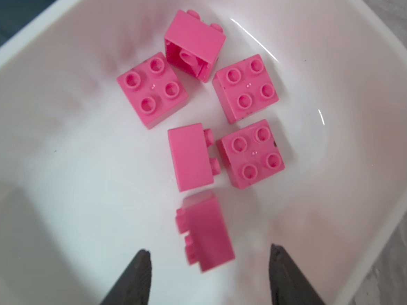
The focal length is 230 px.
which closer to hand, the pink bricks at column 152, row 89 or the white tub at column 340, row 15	pink bricks
